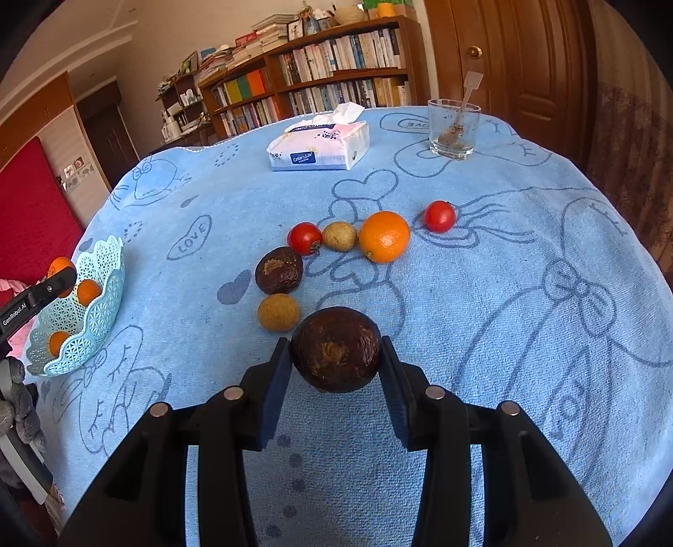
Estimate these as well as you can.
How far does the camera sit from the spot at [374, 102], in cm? about 106.3 centimeters
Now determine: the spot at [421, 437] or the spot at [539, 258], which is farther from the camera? the spot at [539, 258]
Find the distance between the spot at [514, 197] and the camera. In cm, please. about 21.6 centimeters
